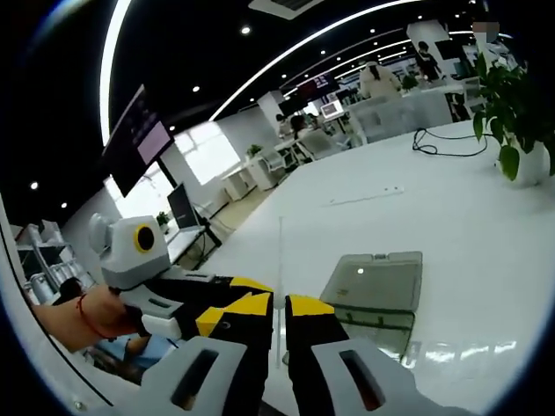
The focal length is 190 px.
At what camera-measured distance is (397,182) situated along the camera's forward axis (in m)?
0.500

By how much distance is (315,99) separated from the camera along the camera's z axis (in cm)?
243.1

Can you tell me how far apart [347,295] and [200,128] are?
237.62 inches

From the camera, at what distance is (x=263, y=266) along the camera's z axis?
52.7 centimetres

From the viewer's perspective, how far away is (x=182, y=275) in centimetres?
17.4

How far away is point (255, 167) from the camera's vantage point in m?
3.998

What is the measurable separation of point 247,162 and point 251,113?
287.7 centimetres

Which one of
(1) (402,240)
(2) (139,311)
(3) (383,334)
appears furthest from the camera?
(1) (402,240)

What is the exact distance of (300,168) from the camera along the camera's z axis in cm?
128.5

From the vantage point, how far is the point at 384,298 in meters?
0.224

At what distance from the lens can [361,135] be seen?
1653 millimetres

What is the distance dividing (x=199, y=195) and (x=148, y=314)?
5195mm

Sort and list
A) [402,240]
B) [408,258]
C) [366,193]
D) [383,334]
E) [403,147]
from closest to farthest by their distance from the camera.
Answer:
[383,334], [408,258], [402,240], [366,193], [403,147]

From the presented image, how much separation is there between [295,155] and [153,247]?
3.738m

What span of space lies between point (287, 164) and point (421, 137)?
119.83 inches

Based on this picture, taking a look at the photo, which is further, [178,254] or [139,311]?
[178,254]

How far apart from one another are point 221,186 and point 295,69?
4206mm

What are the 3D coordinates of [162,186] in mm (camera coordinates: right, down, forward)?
(-3029, -591, 4207)

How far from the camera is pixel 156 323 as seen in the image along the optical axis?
9.3 cm

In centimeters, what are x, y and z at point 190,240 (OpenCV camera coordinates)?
(-40.6, 15.0, 79.2)

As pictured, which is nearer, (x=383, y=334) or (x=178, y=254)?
(x=383, y=334)

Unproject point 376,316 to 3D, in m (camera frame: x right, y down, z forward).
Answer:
(0.142, 0.154, 0.205)

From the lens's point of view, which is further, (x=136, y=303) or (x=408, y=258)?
(x=408, y=258)
